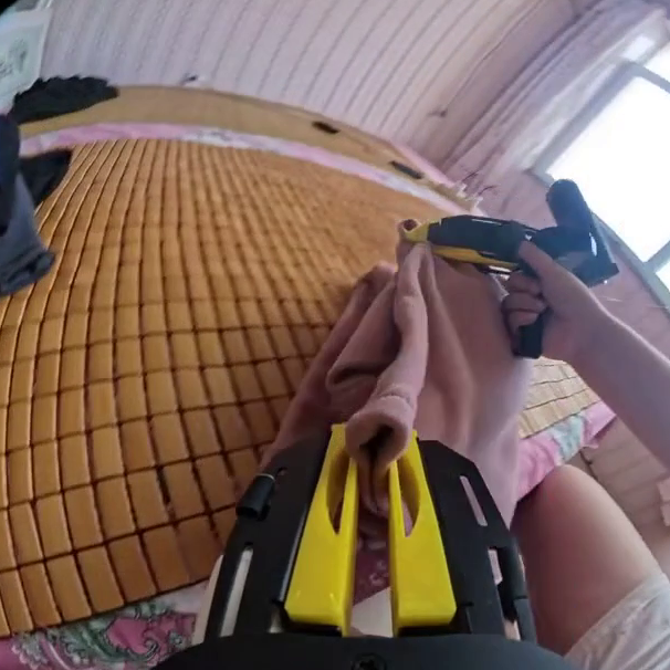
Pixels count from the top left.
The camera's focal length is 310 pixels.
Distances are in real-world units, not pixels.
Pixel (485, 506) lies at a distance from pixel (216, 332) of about 11.4 inches.
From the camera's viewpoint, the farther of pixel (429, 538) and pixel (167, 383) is pixel (167, 383).
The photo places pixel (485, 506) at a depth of 2.8 inches.
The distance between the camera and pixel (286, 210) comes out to 21.9 inches.
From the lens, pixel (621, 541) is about 8.3 inches away.
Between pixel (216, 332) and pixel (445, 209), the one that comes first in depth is pixel (216, 332).
